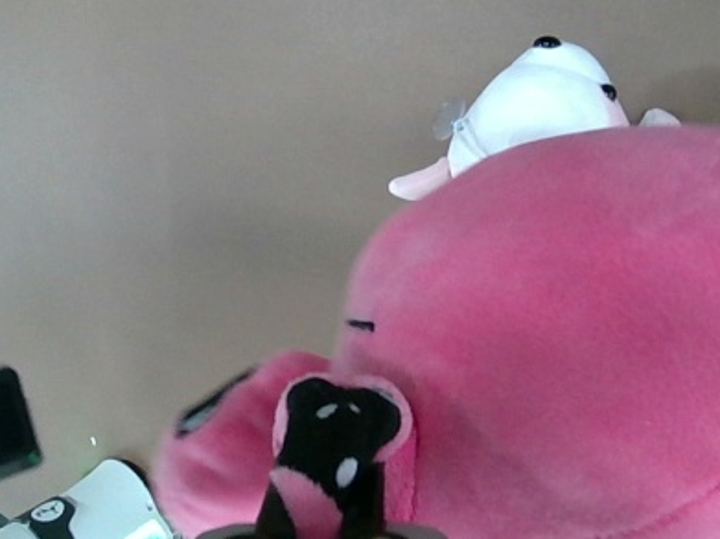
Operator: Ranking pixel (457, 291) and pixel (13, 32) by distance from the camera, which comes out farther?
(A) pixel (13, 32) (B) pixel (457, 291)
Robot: A
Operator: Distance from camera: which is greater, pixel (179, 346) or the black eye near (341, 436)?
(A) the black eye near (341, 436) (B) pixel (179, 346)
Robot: B
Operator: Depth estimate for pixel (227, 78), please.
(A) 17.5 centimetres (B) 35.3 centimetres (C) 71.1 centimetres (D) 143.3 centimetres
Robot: C
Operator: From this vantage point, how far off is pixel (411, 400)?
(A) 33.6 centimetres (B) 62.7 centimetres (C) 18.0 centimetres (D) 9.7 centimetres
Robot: C
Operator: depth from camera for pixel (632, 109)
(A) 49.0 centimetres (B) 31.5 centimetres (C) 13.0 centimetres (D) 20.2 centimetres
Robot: A
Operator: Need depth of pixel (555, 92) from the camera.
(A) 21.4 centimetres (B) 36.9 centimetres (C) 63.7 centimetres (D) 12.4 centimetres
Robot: B
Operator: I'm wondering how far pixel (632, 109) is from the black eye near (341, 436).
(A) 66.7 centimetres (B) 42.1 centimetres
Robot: B
